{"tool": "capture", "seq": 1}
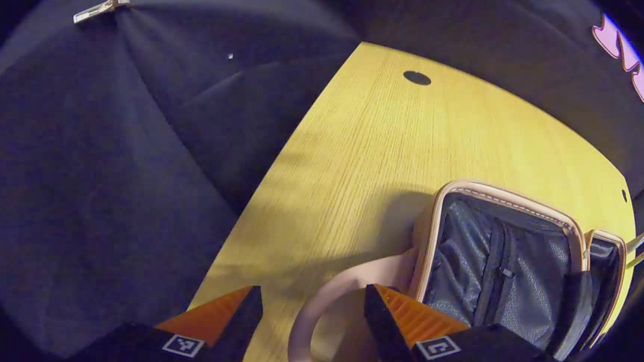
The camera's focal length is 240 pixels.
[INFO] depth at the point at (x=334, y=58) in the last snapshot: 20 inches
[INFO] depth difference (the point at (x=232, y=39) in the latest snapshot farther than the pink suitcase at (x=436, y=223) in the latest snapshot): 8 inches
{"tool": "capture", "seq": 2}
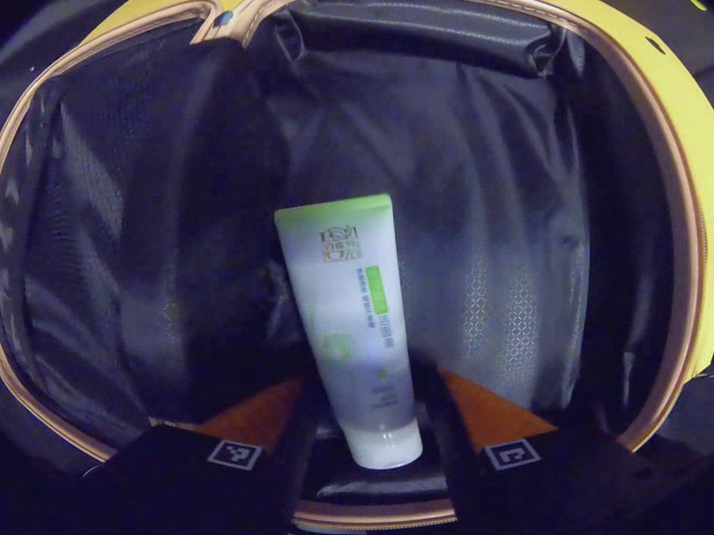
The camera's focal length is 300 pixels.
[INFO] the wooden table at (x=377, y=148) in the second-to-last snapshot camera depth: 11 inches
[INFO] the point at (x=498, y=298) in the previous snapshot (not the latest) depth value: 6 inches
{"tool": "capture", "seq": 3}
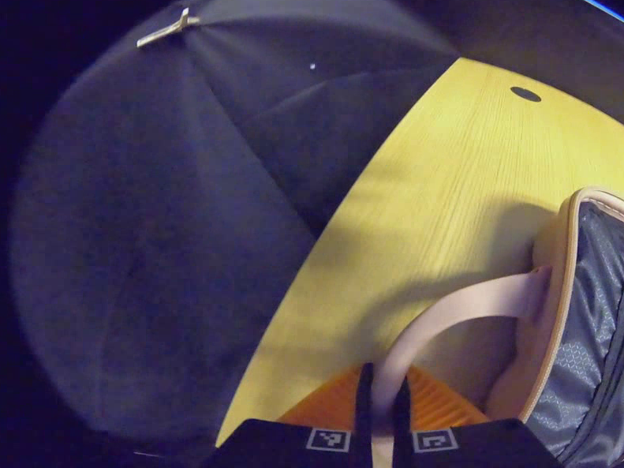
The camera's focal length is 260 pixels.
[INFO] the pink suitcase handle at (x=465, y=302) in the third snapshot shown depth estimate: 4 inches
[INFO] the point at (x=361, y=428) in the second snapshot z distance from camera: 5 inches
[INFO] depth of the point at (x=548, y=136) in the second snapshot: 6 inches
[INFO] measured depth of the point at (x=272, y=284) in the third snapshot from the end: 7 inches
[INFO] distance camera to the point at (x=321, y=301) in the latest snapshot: 7 inches
